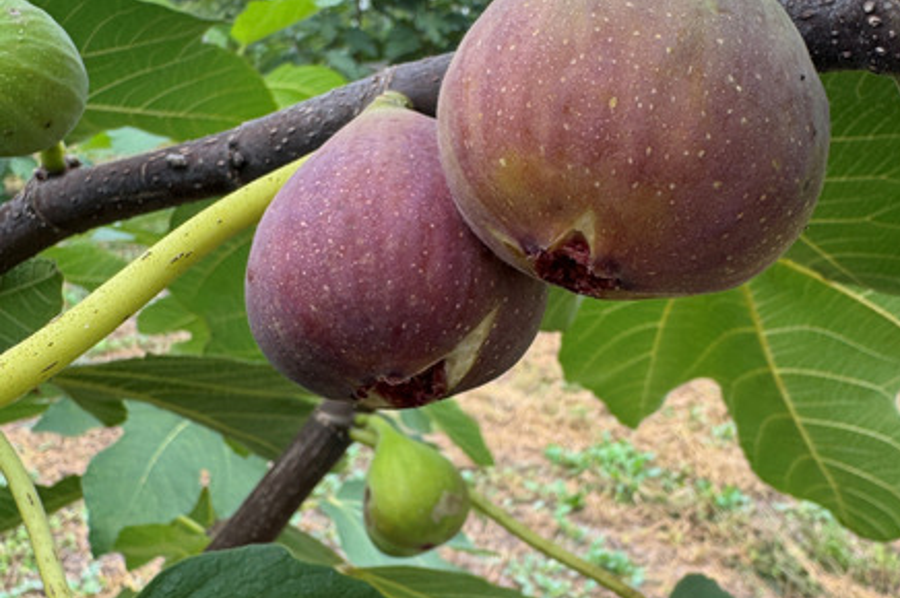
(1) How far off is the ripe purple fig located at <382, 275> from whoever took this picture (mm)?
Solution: 232
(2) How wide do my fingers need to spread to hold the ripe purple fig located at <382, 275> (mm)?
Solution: 40
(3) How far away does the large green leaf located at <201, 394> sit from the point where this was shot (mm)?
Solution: 387
